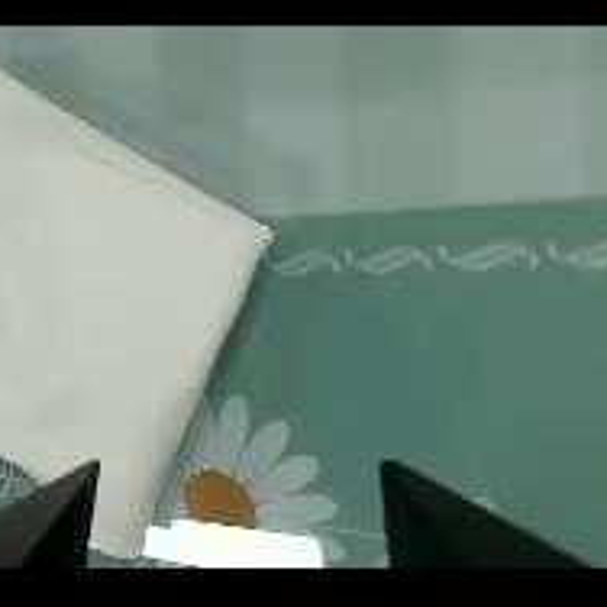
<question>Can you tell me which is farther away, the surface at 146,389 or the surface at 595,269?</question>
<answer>Comparing the surface at 595,269 and the surface at 146,389, the more distant object is the surface at 146,389.</answer>
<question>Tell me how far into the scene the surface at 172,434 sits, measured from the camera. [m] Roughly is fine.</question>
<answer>The camera sees the surface at 172,434 at a depth of 0.34 m.</answer>
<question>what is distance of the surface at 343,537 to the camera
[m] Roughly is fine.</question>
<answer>The surface at 343,537 is at a depth of 0.32 m.</answer>
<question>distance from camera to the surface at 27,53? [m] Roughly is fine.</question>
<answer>The camera is separated from the surface at 27,53 by 0.34 m.</answer>
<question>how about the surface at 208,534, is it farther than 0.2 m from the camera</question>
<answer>Yes</answer>
